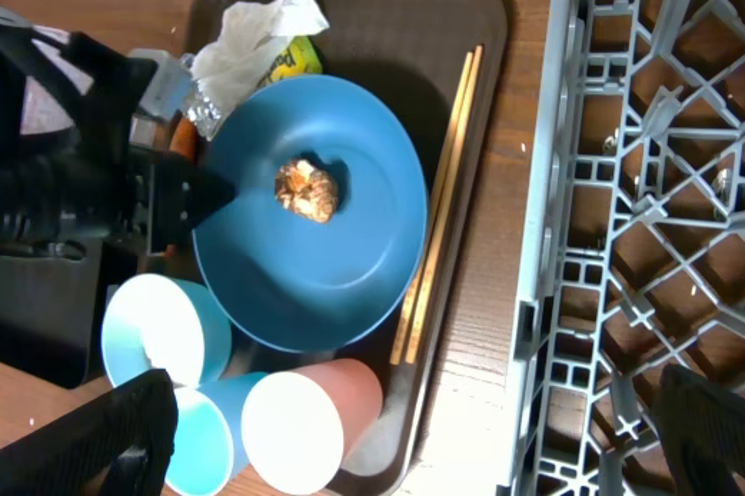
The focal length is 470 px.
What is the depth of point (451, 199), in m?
0.34
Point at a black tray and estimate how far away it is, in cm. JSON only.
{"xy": [409, 25], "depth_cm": 36.1}
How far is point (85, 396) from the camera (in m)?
0.49
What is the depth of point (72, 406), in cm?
49.9
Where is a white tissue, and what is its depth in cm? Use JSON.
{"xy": [233, 60], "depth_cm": 39.0}
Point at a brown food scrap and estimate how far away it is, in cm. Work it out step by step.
Pixel: (303, 183)
Edge pixels: (276, 175), (336, 205)
Size in the image = sqrt((336 - 276)^2 + (205 - 175)^2) = 67 px
True size: about 5.5 cm
Depth = focal length * true size / size in the image = 470 * 5.5 / 67 = 38.6 cm
